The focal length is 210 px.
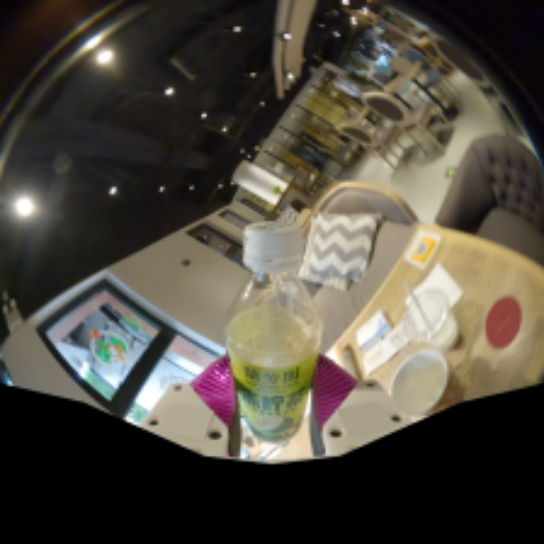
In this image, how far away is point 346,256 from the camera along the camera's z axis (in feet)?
3.73

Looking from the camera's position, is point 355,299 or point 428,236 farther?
point 355,299

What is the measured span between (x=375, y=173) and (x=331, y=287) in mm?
2787

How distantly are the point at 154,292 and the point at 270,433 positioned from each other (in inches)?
91.34

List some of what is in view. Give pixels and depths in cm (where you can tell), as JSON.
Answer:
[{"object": "white cup", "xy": [418, 377], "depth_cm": 20.9}, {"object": "light table", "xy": [389, 304], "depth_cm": 48.7}, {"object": "zigzag-patterned cushion", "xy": [341, 244], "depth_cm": 115.7}, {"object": "round red coaster", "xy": [503, 319]}, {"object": "clear plastic water bottle", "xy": [273, 341]}]

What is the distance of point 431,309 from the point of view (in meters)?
0.34

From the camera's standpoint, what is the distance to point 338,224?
119.6 cm

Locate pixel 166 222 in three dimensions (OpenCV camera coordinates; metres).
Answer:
(-1.976, -0.898, 3.498)

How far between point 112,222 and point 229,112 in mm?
3021

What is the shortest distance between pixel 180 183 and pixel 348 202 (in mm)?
3604

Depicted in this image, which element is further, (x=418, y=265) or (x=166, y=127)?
(x=166, y=127)

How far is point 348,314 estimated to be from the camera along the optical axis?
1024mm

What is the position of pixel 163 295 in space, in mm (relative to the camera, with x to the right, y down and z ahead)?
(-1207, 267, 2114)

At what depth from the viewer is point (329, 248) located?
1207mm

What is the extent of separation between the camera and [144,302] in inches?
74.12

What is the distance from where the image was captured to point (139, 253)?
242.1 cm

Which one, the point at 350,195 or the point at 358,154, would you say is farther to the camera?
the point at 358,154

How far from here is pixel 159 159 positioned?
8.488ft
